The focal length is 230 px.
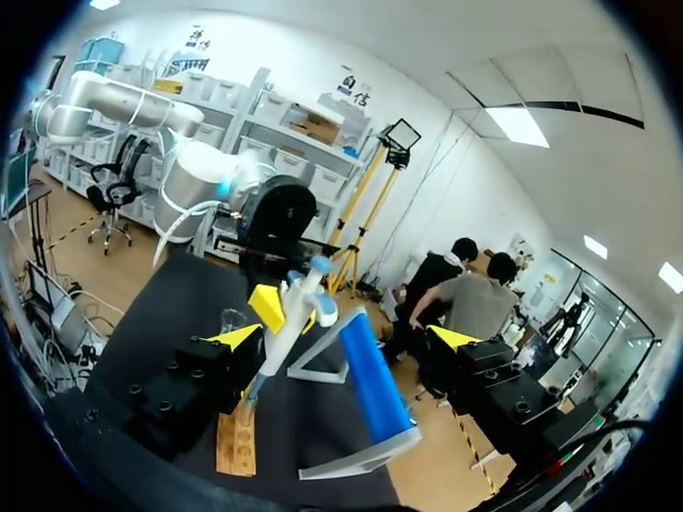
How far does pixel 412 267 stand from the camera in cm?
262.4

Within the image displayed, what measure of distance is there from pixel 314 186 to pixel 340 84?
4.001 ft

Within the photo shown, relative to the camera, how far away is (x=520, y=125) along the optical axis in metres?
1.51

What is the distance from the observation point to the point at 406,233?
2.82 meters

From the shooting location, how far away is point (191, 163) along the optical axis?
0.866 feet

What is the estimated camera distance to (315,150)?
7.014ft

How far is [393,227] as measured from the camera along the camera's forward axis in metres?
2.74

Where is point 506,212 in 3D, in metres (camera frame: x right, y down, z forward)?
(2.724, -0.626, 3.099)

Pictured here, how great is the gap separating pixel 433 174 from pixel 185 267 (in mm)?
2735

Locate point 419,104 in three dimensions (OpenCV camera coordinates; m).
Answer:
(0.869, -1.716, 2.155)

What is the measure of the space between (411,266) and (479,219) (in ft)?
4.83

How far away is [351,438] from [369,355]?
274 millimetres

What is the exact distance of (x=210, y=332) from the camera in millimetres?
500

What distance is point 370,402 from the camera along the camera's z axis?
29.3 centimetres

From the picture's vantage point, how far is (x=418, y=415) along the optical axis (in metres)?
1.34

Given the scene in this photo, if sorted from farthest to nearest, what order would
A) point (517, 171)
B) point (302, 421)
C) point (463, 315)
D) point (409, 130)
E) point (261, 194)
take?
point (517, 171), point (409, 130), point (463, 315), point (302, 421), point (261, 194)

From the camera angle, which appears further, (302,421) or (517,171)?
(517,171)

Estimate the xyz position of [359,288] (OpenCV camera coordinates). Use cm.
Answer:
(16.8, 50.7, 290.9)

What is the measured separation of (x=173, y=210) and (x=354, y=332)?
0.40 m

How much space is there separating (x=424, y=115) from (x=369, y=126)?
0.72 metres

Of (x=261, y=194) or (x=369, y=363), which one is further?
(x=369, y=363)

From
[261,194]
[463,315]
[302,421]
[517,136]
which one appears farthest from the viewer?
[517,136]

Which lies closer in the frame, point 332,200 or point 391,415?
point 391,415
